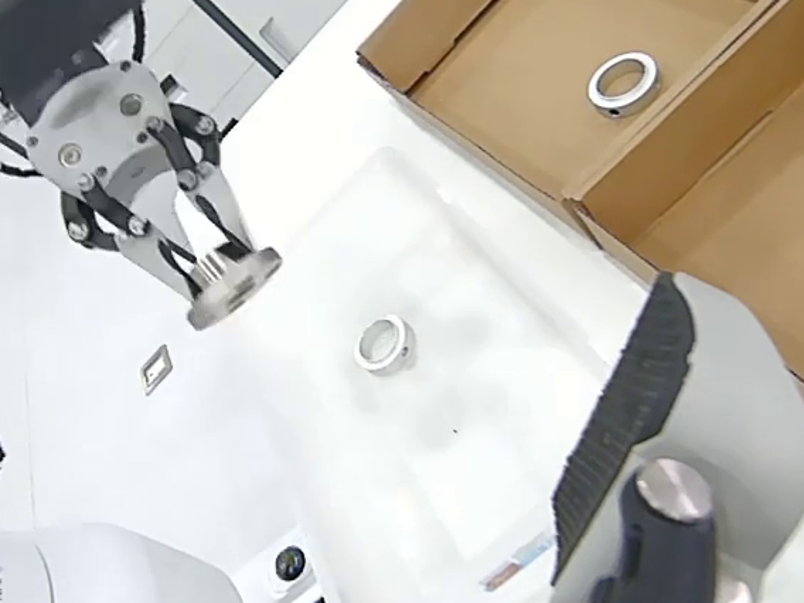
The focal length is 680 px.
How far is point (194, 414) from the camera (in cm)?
188.5
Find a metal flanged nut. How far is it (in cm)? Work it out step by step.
Position in the image: (613, 105)
Edges: (593, 104), (652, 60)
Size in pixels = √((652 - 593)² + (104 - 60)²) = 74 px
Actual size ≈ 5.4 cm
Depth = focal length × actual size / size in pixels = 680 × 5.4 / 74 = 49.6 cm
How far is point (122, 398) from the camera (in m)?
2.21
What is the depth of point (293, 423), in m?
0.59
